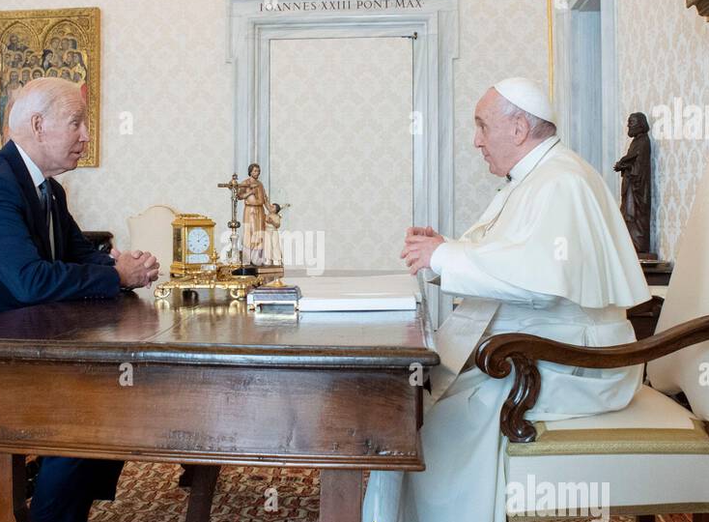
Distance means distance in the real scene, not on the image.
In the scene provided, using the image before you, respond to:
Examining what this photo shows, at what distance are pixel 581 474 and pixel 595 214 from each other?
0.68m

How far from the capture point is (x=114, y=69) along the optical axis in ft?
25.7

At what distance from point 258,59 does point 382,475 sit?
6.22 m

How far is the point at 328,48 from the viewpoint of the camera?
777cm

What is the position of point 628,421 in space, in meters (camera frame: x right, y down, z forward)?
(0.68, 0.40, 2.22)

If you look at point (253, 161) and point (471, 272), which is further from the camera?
point (253, 161)

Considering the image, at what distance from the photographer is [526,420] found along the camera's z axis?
6.96ft

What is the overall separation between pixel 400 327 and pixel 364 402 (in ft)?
0.89

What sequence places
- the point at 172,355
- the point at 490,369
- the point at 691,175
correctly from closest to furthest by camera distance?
the point at 172,355 < the point at 490,369 < the point at 691,175

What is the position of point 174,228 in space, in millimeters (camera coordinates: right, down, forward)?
(-540, -97, 2552)

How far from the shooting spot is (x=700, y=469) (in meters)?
2.10

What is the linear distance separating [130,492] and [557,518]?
1983 mm

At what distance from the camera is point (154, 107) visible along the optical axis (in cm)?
780

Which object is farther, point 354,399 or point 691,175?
point 691,175

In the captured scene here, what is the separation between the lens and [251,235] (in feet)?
9.25

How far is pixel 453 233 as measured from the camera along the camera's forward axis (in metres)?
7.65

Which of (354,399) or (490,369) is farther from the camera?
(490,369)

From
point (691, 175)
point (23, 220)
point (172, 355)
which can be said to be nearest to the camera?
point (172, 355)

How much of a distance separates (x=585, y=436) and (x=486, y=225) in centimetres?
86

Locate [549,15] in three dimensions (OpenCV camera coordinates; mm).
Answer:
(1628, -2064, 7586)

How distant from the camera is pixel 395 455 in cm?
154

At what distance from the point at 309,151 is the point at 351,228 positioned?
0.79 meters

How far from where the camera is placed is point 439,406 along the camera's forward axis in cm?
225
